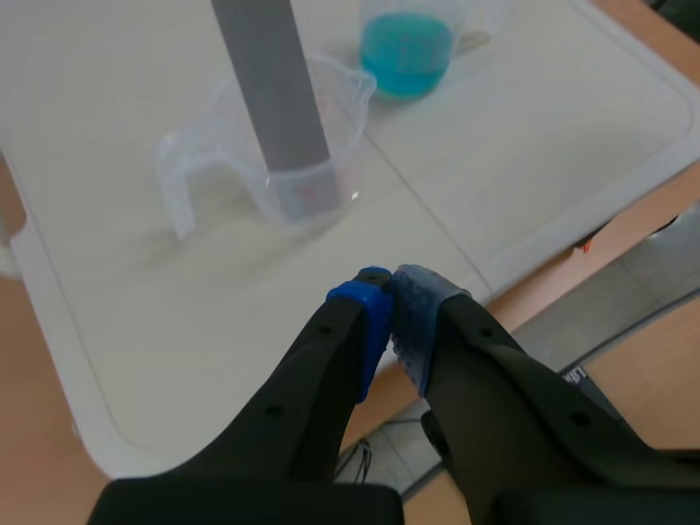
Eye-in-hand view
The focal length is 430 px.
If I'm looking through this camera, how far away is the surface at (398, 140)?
Approximately 341 mm.
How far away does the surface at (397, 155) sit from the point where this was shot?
Approximately 335 mm.
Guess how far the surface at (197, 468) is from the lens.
Approximately 59 mm.
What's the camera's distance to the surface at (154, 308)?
Approximately 282 mm.
